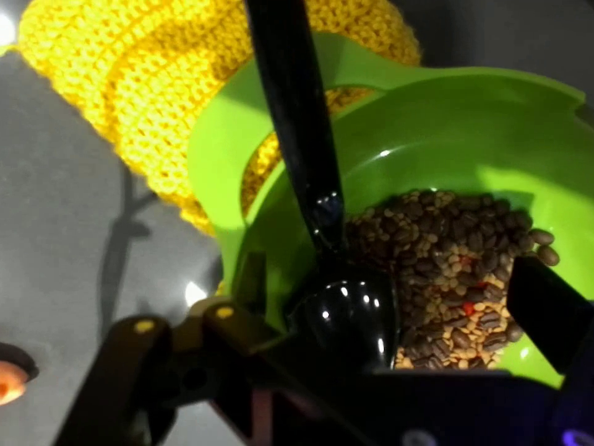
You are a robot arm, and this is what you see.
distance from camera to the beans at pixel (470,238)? About 23.7 centimetres from the camera.
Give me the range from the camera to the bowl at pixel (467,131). About 20.4 centimetres from the camera.
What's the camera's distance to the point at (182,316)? Approximately 27.6 centimetres.
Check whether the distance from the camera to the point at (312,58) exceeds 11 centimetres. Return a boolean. True
